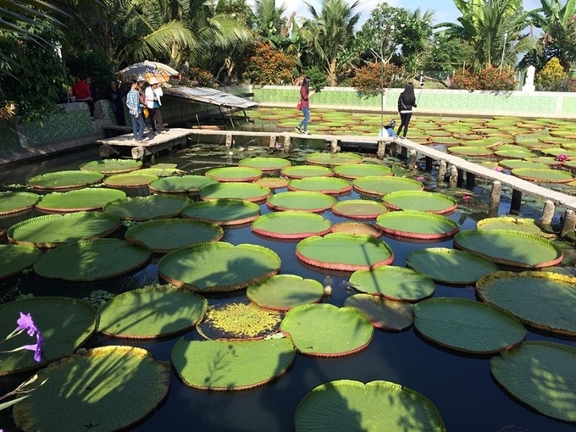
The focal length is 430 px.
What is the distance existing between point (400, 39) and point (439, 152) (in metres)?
14.0

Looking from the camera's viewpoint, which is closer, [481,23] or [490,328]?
[490,328]

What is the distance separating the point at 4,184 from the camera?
793cm

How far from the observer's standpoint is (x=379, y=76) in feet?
62.3

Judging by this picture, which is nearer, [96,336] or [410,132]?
[96,336]

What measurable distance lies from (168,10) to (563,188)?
1338 centimetres

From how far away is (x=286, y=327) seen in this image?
366cm

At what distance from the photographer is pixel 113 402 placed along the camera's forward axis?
2.85 m

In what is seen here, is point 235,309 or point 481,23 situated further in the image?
point 481,23

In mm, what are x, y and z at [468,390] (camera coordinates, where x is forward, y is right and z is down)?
(3209, 1344, 1300)

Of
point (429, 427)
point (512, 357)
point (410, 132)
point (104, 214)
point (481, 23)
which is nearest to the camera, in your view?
point (429, 427)

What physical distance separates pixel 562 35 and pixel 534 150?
1231 centimetres

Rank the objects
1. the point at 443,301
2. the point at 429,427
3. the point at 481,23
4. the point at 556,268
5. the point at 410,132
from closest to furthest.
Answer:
the point at 429,427 → the point at 443,301 → the point at 556,268 → the point at 410,132 → the point at 481,23

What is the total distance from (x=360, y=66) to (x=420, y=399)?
21.8 meters

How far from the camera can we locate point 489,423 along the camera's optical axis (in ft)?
9.48

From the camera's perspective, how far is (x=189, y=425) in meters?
2.85

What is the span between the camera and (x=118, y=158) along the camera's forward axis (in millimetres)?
10062

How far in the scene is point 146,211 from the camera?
641 cm

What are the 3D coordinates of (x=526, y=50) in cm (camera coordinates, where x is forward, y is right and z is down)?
(2022, 1122, -779)

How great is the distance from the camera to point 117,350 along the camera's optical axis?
3.33 meters

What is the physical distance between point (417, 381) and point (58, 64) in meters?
6.98

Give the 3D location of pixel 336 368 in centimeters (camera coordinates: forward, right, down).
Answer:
(334, 38, 118)

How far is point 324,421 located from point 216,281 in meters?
2.08
